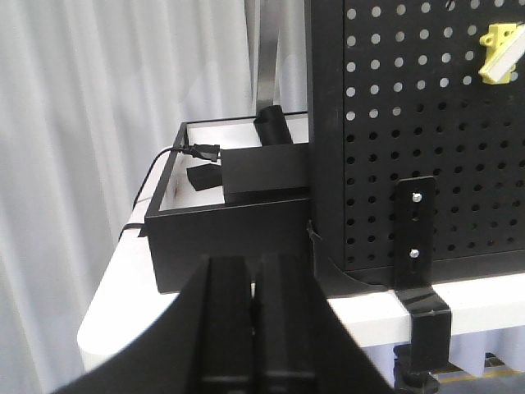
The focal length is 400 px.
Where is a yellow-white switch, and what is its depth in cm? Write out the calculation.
Pixel: (500, 53)
Edges: (501, 84), (502, 23)
Apparent span = √((502 - 501)² + (84 - 23)²) = 61 px
Real span ≈ 3.8 cm
Depth = focal length · real span / apparent span = 400 · 3.8 / 61 = 24.9 cm
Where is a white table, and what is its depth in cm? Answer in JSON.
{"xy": [122, 313], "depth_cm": 32.9}
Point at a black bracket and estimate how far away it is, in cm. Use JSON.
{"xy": [421, 246], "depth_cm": 31.1}
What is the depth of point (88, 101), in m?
0.961
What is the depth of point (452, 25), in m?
0.265
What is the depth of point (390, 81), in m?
0.274
